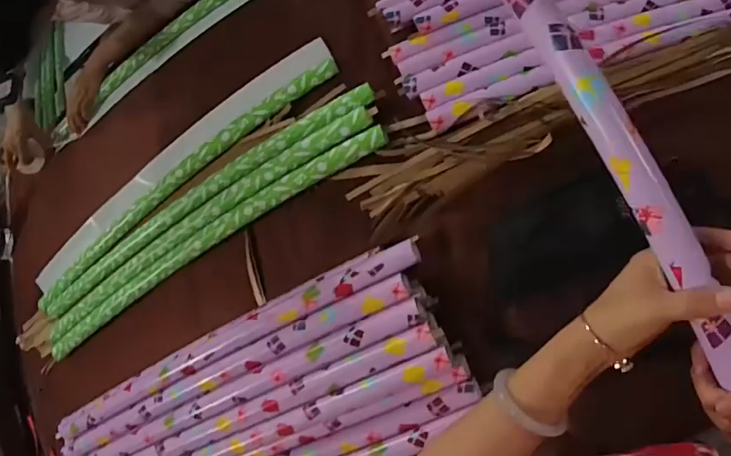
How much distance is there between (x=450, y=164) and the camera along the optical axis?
63.2 centimetres

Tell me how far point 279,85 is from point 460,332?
43.9 centimetres

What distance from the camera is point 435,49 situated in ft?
2.187

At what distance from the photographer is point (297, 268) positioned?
0.703 meters

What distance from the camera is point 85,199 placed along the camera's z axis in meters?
0.885

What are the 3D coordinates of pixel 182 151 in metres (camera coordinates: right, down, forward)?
(-0.294, -0.126, 0.793)

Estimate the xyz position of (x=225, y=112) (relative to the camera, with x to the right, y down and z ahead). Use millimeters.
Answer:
(-222, -178, 778)

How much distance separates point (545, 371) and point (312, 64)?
564 millimetres

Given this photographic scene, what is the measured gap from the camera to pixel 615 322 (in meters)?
0.315

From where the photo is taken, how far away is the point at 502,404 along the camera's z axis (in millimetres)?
352

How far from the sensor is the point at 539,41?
1.054ft

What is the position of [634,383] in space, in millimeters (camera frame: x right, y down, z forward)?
(363, 212, 628)

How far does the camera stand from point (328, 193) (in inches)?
27.71

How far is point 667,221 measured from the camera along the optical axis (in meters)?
0.294
